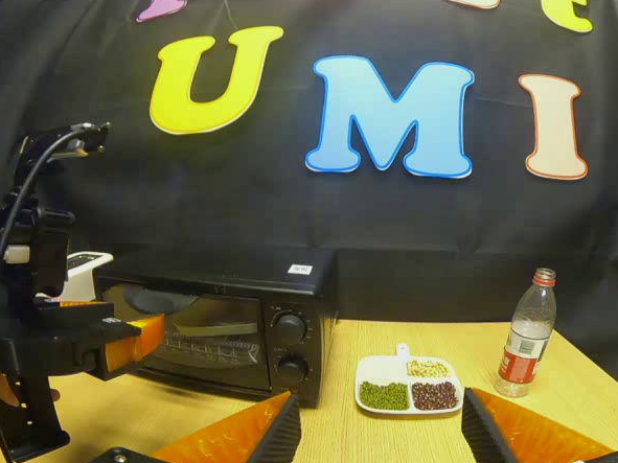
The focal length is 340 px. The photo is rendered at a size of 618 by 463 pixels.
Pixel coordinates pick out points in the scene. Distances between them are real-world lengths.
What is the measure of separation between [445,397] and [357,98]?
2.089 feet

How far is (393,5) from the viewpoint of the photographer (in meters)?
0.61

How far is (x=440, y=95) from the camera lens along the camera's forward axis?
611 millimetres

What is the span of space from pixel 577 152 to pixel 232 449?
85.2 cm

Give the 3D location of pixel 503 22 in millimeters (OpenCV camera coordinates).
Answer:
(428, -609, 567)

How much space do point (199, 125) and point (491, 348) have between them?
32.16 inches

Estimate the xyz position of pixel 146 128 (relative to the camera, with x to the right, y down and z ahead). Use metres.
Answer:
(-0.412, -0.291, 0.727)

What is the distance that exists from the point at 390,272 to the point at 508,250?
0.27m

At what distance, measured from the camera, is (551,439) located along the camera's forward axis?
0.220 feet

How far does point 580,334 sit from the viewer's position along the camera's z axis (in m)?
0.59

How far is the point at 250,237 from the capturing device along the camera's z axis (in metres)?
0.72

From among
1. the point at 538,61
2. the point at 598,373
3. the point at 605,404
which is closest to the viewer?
the point at 605,404

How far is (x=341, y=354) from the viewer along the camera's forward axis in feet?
1.82

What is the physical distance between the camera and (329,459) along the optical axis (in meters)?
0.29

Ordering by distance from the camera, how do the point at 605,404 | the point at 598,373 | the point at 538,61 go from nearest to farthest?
the point at 605,404
the point at 598,373
the point at 538,61

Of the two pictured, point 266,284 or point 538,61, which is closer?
point 266,284

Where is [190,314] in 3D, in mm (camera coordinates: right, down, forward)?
(-156, 114, 401)

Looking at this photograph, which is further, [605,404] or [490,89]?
[490,89]

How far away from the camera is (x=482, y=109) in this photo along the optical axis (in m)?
0.60

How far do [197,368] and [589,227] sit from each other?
85.5 cm

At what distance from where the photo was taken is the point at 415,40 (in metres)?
0.61

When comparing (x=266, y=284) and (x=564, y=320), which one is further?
(x=564, y=320)

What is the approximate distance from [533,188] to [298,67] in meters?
0.60
